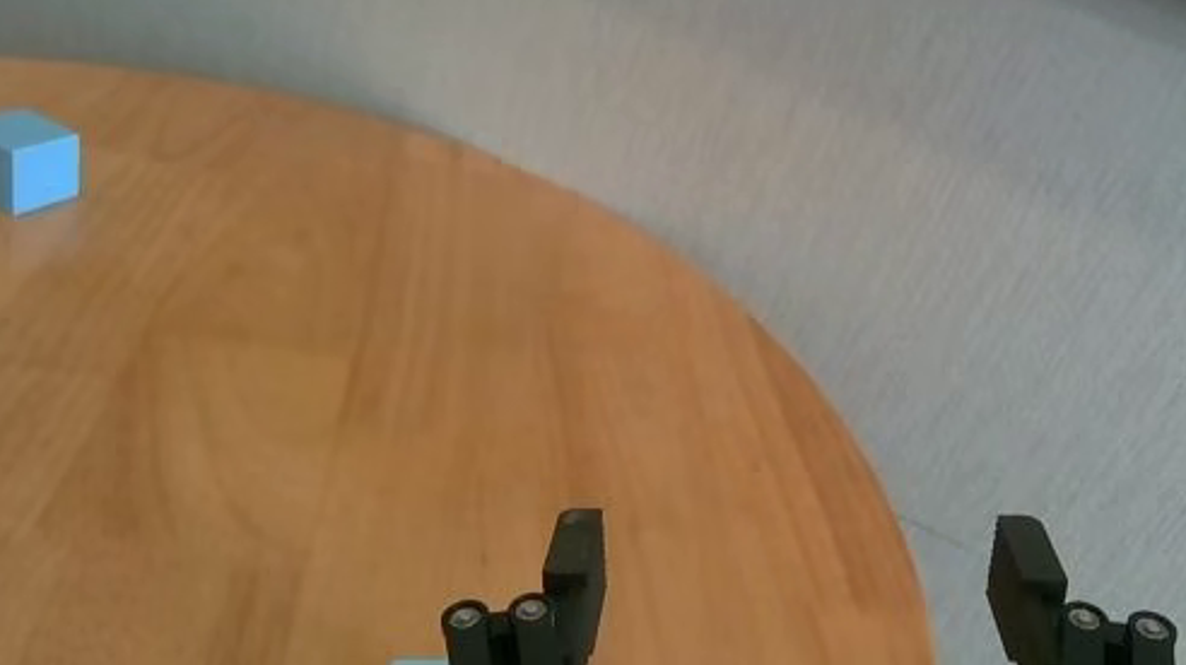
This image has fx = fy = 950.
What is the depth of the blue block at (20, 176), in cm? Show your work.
Real size ≈ 4.4 cm
Endpoints: (20, 112), (20, 213)
Apparent size = 213 − 112 = 101 px
Depth = focal length × real size ÷ apparent size = 950 × 4.4 ÷ 101 = 41.4 cm
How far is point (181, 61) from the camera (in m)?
0.629
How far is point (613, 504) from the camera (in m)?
0.365
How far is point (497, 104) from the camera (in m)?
0.578
